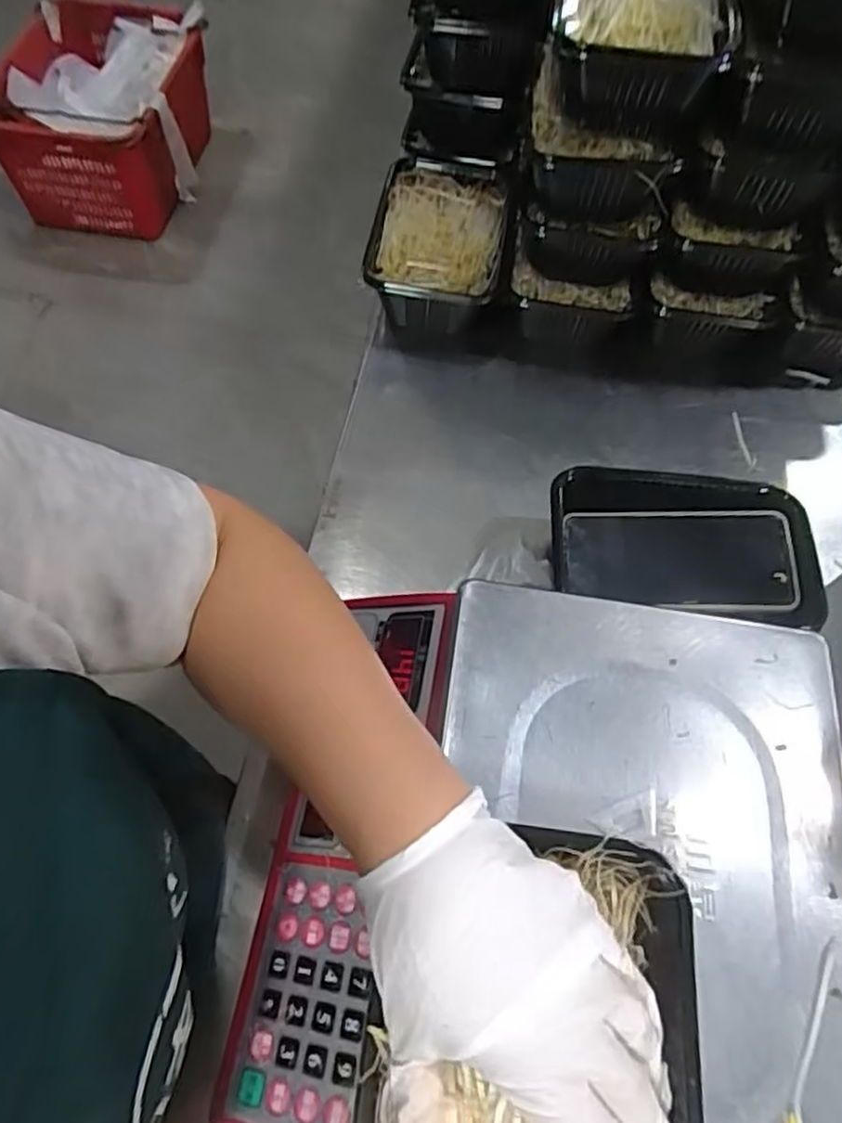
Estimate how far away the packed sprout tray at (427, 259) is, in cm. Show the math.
Edge pixels: (434, 160), (434, 339)
Physical size ≈ 17.2 cm
Size in pixels = 339 - 160 = 179 px
Focal length ≈ 690 px
Distance from the camera = focal length × physical size / size in pixels = 690 × 17.2 / 179 = 66.3 cm
